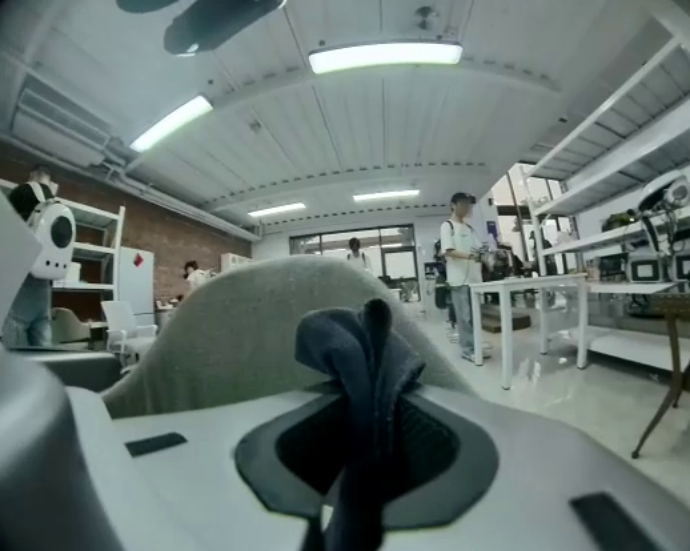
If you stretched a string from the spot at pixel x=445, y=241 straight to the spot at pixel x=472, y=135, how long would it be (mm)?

About 1991mm.

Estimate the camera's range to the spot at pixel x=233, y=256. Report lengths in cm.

Maybe 472.9cm.

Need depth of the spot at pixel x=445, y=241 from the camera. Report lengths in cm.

About 186.8cm.

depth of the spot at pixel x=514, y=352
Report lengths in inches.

The camera is 65.2in from the spot at pixel x=514, y=352.

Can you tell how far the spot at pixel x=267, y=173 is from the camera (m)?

The depth is 3.303m.

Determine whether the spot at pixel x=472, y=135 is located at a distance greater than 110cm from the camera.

yes

